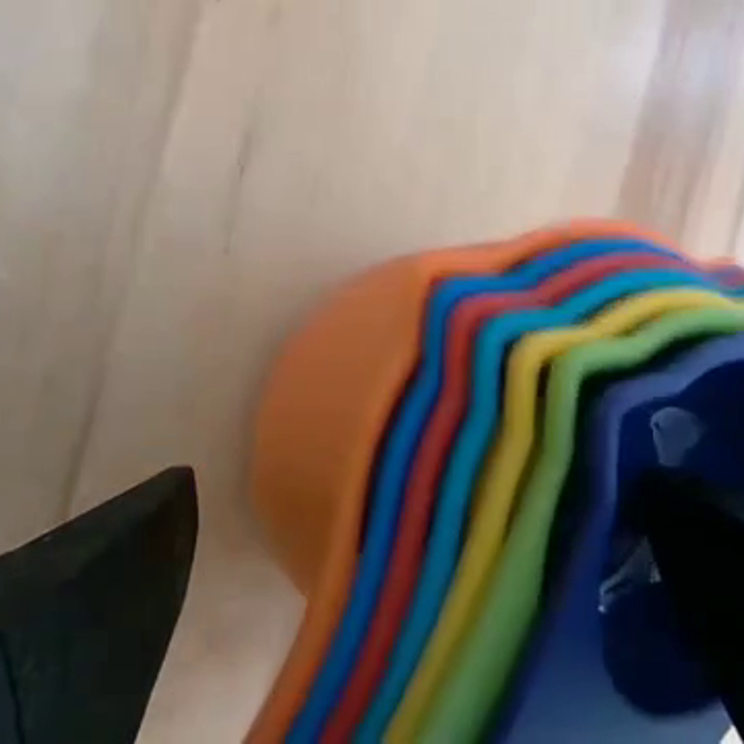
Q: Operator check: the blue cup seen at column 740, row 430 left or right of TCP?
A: right
